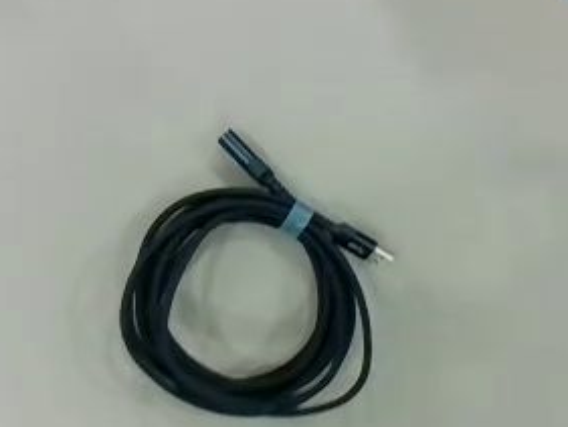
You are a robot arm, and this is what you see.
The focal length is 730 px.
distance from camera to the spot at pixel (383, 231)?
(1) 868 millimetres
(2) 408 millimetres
2
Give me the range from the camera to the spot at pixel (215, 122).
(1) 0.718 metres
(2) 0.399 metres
2
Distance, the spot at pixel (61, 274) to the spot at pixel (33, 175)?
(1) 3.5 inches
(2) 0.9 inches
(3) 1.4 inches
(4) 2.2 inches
4
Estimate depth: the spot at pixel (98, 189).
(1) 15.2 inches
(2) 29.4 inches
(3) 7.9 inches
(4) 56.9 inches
1
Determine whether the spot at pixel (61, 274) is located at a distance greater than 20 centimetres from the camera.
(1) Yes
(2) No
1
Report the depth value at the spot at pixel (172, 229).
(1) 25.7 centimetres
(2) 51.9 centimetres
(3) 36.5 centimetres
3
